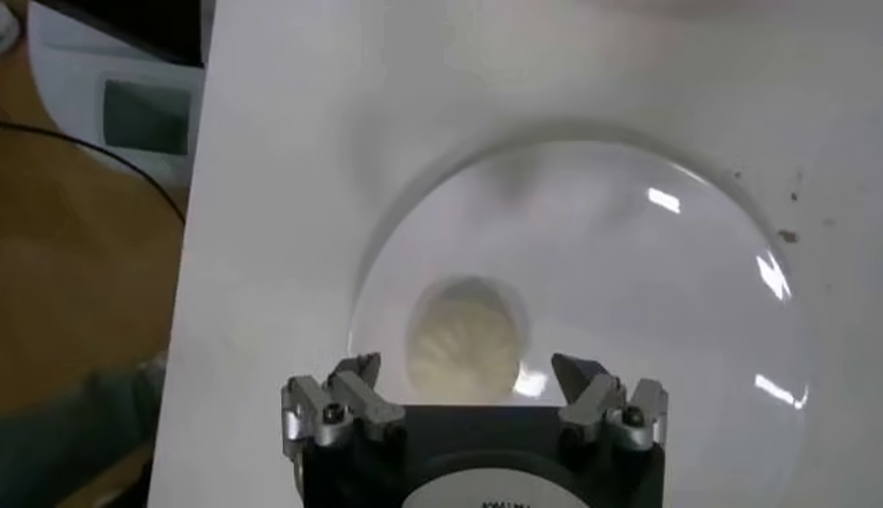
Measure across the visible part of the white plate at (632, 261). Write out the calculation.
Real size ≈ 30.4 cm
Edge pixels: (396, 229), (806, 384)
Apparent size = √((806 - 396)² + (384 - 229)²) = 438 px
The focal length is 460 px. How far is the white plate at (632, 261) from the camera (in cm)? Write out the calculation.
Distance = focal length · real size / apparent size = 460 · 30.4 / 438 = 31.9 cm
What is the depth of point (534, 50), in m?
0.34
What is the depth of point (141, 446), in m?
0.96
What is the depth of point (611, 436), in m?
0.15
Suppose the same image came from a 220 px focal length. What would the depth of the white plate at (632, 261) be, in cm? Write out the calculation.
Distance = focal length · real size / apparent size = 220 · 30.4 / 438 = 15.3 cm
